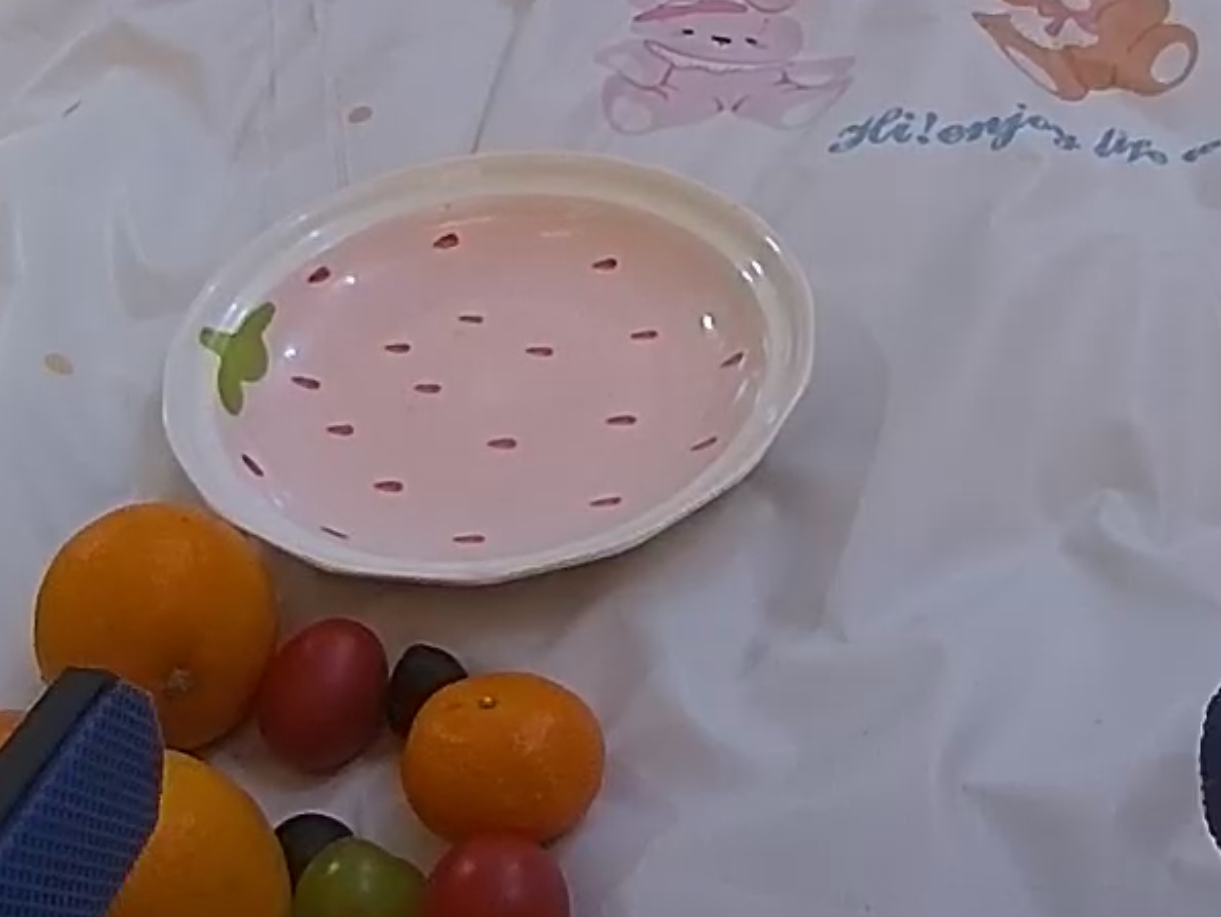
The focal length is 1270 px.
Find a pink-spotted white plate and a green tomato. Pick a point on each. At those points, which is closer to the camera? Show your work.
Pink-spotted white plate: pixel (486, 364), depth ~ 40.8 cm
Green tomato: pixel (360, 903), depth ~ 23.3 cm
Depths: 23.3 < 40.8
Answer: green tomato
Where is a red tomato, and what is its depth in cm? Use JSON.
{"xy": [498, 893], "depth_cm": 23.0}
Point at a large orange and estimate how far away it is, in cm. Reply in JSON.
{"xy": [155, 597], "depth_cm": 27.4}
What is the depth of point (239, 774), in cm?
28.3
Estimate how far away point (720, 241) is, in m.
0.420
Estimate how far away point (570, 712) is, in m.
0.268
